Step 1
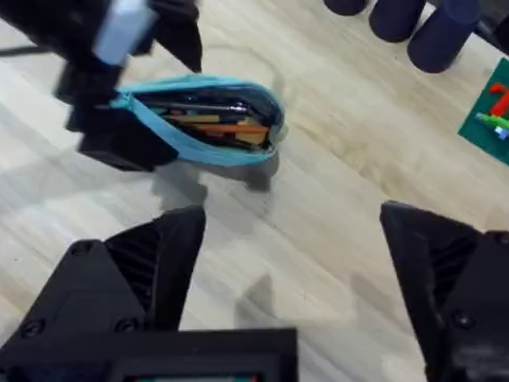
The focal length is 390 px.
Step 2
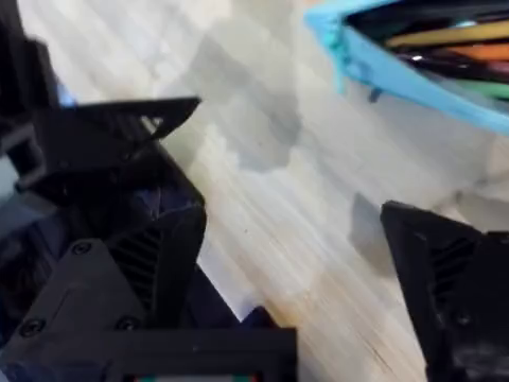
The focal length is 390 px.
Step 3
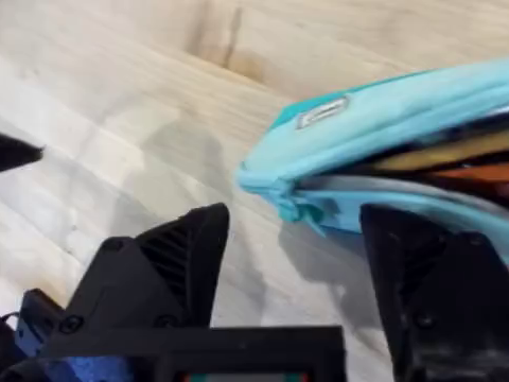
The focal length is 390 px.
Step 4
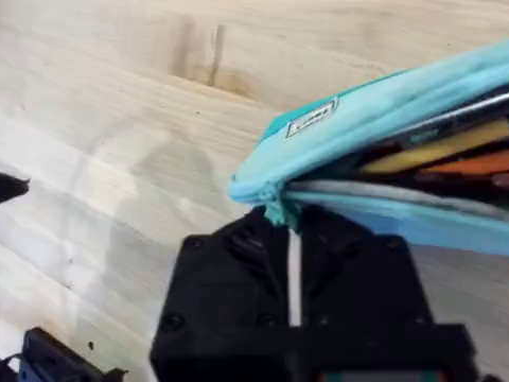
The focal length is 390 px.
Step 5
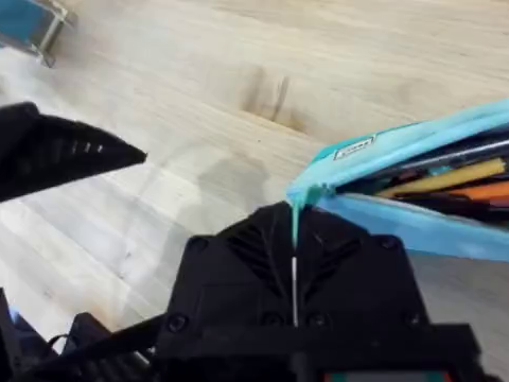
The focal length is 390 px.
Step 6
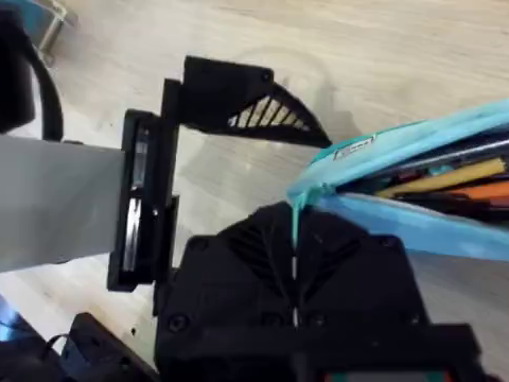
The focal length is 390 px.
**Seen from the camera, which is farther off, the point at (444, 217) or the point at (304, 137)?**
The point at (304, 137)

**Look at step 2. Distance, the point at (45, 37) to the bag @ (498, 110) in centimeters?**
67.8 cm

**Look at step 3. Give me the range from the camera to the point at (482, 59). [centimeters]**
21.2 cm

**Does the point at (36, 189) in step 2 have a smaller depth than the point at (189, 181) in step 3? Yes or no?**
No

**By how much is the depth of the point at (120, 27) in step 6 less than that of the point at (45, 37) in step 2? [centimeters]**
14.6 cm

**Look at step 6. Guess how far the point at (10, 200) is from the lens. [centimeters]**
16.3 cm

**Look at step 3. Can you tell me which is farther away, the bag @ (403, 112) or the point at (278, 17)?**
The point at (278, 17)

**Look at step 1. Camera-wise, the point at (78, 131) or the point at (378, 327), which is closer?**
The point at (78, 131)

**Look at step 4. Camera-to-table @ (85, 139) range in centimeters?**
37.2 cm

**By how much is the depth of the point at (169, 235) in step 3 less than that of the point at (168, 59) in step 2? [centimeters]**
31.4 cm

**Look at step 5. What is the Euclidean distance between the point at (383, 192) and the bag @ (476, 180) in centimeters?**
6.2 cm

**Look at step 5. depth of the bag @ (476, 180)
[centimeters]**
24.7 cm

